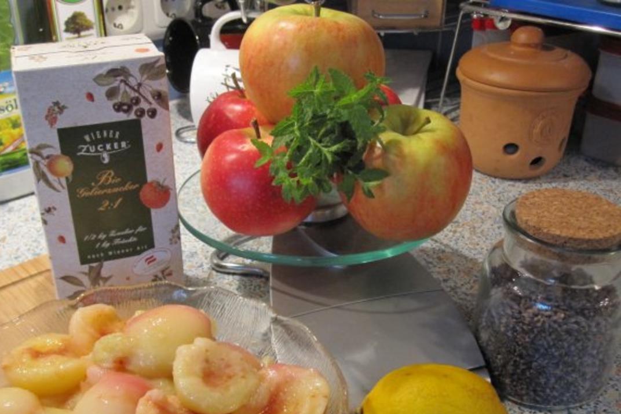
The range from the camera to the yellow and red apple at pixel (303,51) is 630 mm.
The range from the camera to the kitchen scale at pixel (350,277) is 686 mm.
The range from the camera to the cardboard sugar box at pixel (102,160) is 620 mm.
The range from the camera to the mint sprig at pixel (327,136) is 593 mm.
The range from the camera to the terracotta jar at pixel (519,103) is 842 mm.
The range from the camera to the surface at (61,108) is 596 mm.
